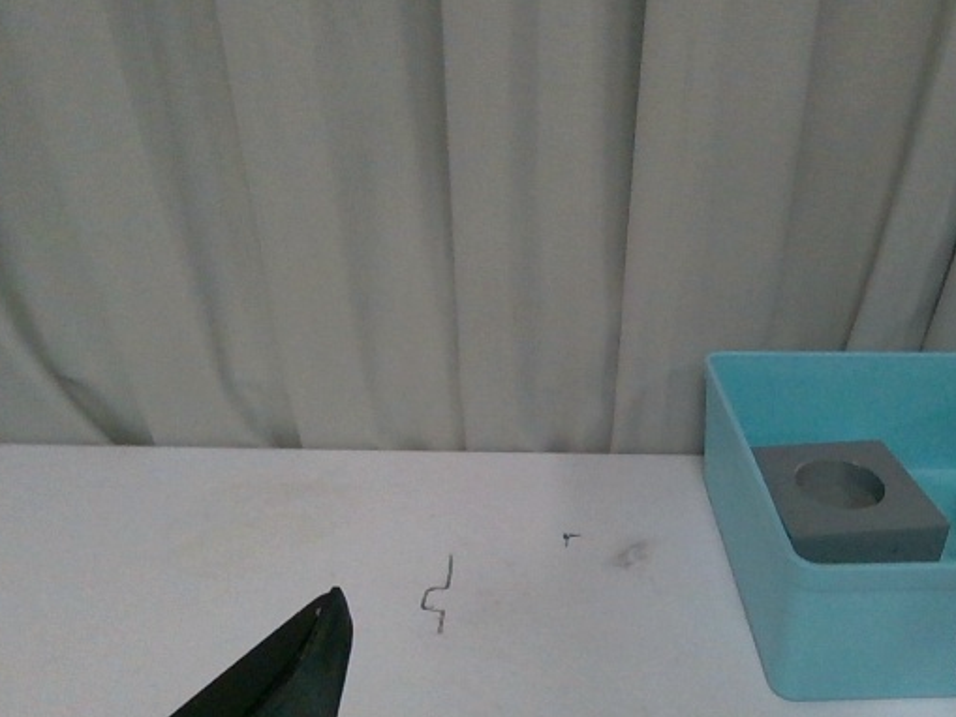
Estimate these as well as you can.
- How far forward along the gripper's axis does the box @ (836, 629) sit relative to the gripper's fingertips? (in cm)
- around 19.3 centimetres
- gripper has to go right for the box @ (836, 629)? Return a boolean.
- true
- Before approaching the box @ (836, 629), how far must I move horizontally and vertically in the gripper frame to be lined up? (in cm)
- right: 12.0 centimetres, down: 19.2 centimetres
